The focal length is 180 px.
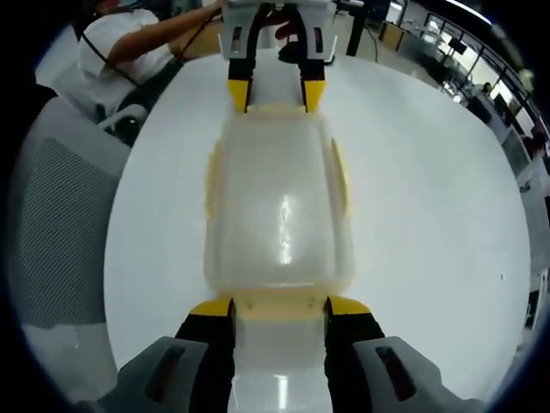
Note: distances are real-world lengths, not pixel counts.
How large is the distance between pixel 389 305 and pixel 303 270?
88 mm

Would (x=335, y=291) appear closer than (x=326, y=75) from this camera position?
Yes

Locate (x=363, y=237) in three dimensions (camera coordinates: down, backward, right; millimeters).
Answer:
(22, -140, 71)

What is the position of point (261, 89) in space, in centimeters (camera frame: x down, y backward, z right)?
(-16.7, -20.6, -2.2)

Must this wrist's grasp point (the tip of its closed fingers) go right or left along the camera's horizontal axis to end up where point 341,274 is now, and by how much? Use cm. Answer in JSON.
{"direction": "right", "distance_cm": 3.7}

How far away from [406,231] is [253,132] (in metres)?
0.174

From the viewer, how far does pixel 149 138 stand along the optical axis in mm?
180

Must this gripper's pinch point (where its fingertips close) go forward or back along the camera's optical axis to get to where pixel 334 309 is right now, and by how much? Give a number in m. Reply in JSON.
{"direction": "back", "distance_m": 0.042}

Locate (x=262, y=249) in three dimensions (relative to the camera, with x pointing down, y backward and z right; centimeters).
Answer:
(2.6, -12.6, -1.1)

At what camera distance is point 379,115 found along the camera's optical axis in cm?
19.5

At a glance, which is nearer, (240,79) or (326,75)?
(240,79)

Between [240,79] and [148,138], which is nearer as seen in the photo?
[240,79]

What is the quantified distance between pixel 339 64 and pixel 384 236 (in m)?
0.320

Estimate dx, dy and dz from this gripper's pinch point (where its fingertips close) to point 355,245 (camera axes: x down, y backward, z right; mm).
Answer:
(-28, -10, 52)

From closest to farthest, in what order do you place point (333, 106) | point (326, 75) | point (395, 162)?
point (395, 162), point (333, 106), point (326, 75)

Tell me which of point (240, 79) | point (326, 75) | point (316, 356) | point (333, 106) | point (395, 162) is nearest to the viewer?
point (316, 356)

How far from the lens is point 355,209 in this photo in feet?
0.487

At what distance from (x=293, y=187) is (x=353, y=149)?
0.087 metres

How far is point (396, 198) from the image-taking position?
0.153m

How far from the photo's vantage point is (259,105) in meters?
0.191

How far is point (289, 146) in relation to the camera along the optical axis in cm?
15.4

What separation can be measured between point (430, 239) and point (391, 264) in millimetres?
63

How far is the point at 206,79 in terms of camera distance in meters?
0.223

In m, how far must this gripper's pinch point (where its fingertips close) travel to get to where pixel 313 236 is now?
0.041

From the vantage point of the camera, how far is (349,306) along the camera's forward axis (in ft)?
0.281

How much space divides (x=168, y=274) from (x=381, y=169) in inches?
8.93

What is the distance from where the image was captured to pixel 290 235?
5.09 inches
